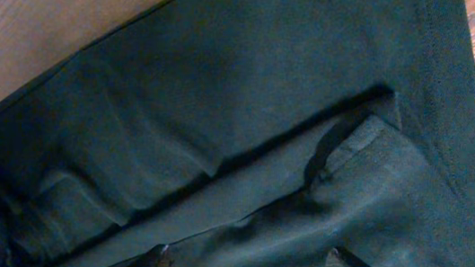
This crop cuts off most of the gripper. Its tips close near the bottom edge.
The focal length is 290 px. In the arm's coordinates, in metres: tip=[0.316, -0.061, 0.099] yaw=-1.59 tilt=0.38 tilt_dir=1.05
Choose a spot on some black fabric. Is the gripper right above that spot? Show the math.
Black fabric: pixel (150, 149)
Where the gripper would land: (301, 171)
Offset right in the image ~ -0.123 m
Offset up in the image ~ 0.003 m
Image right, in the arm's axes = (cos(yaw), sin(yaw)) = (cos(-1.59), sin(-1.59)) = (-0.019, -1.000)
Image up, in the arm's axes = (-sin(yaw), cos(yaw)) = (1.000, -0.019)
Move = offset right * image right + offset up * image up = -0.123 * (-0.019, -1.000) + 0.003 * (1.000, -0.019) = (0.005, 0.123) m
New position = tip + move = (0.316, -0.061) + (0.005, 0.123) = (0.321, 0.062) m
Length of the move = sqrt(0.005**2 + 0.123**2) = 0.123 m
Lined up (within 0.02 m)? 0.123 >= 0.02, so no
